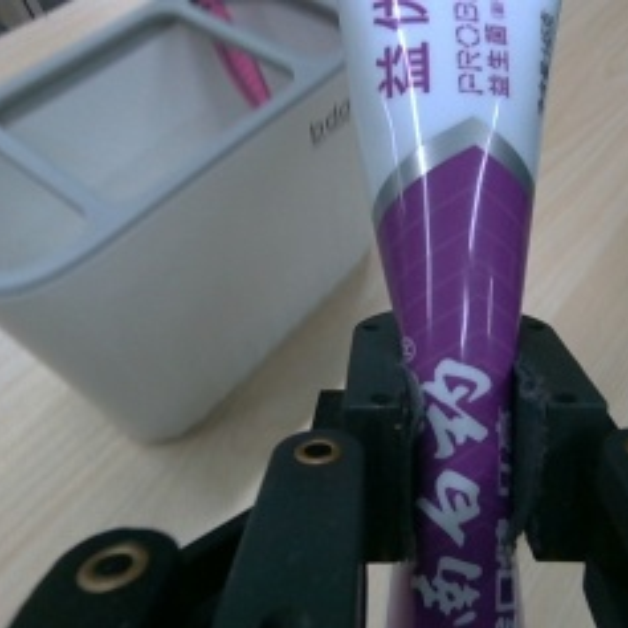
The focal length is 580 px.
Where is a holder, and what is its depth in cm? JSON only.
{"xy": [107, 266], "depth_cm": 14.6}
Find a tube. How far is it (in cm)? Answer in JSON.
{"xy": [465, 200], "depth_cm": 8.0}
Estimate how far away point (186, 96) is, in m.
0.22
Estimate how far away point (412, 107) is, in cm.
7.8
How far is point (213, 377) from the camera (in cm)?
22.1
